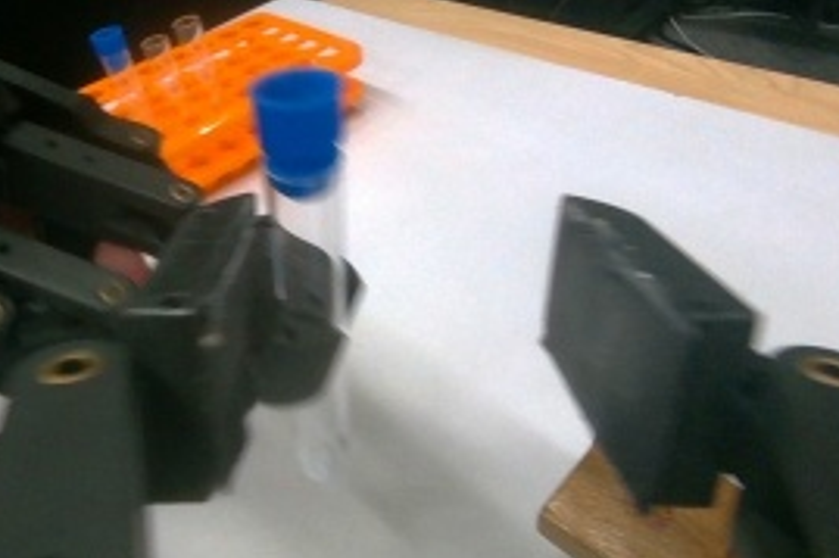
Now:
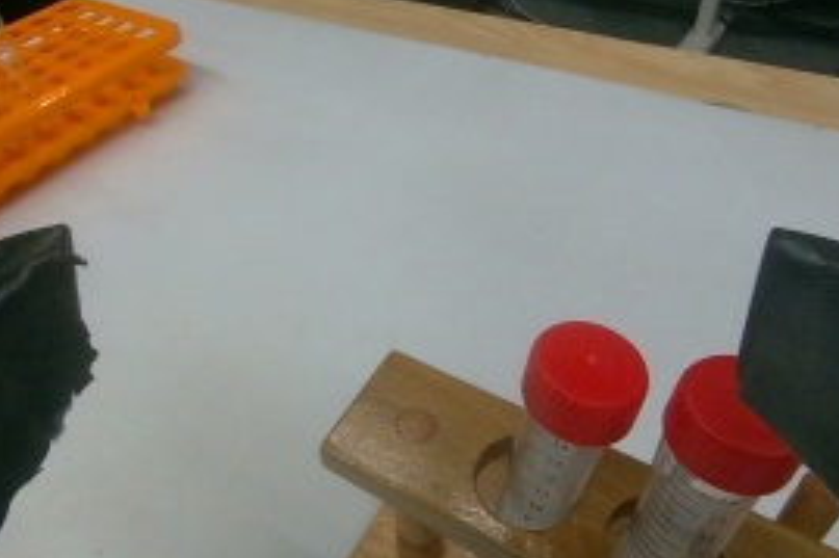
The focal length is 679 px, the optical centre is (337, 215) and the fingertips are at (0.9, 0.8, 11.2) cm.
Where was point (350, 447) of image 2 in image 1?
[574, 518]
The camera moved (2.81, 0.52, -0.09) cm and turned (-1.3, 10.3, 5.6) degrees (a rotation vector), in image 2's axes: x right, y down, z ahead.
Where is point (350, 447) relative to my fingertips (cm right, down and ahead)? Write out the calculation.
Same point in image 1: (574, 518)
Lens distortion: small
Without the rotation = (574, 518) rotated by (1.3, -10.3, -5.6) degrees = (468, 469)
Disparity in x = 468 - 350 = 118 px
Pixels from centre = 468 - 337 = 131 px
Depth = (focal length · move right - pixels from centre · move ahead) / disparity = (679 · 2.81 - 131 · (-0.09)) / 118 = (1907.99 - (-11.79)) / 118 = 1919.78 / 118 = 16.3 cm
Right of the camera = (x - centre x) · depth / focal length = (350 - 337) · 16.3 / 679 = 0.3 cm
Down from the camera = (y - centre y) · depth / focal length = (447 - 215) · 16.3 / 679 = 5.6 cm
Offset = (right, down, depth) - fingertips = (0.3, 5.6, 16.3) - (0.9, 0.8, 11.2) = (-0.6, 4.8, 5.1) cm
Is that point where the fingertips would close? no
